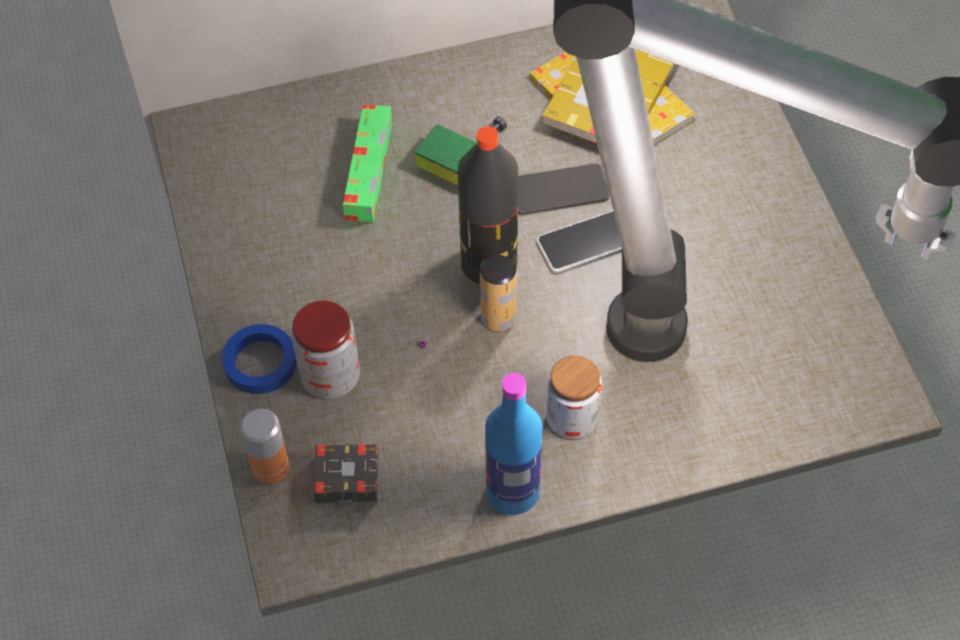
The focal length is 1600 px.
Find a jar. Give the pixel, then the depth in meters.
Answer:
(573, 397), 2.210 meters

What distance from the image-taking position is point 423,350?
7.855 feet

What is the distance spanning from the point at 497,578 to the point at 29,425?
98.5 cm

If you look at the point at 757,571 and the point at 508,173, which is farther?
the point at 757,571

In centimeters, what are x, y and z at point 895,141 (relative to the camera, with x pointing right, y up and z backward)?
(50.5, 21.7, -193.8)

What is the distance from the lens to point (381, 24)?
263.2 centimetres

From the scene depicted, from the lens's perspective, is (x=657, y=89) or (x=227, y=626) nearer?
(x=657, y=89)

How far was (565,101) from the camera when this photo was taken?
102.22 inches

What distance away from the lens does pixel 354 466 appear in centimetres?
225.4

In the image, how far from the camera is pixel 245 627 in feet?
9.62

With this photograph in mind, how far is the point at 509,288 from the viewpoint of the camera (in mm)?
2318

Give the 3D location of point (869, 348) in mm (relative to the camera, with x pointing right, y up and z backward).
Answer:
(582, -43, -2386)

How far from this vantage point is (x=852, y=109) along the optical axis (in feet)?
6.22

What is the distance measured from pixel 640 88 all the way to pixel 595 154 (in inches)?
25.78

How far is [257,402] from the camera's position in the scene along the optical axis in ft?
7.71

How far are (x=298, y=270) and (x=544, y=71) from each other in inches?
21.56

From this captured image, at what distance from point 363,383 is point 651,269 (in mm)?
467
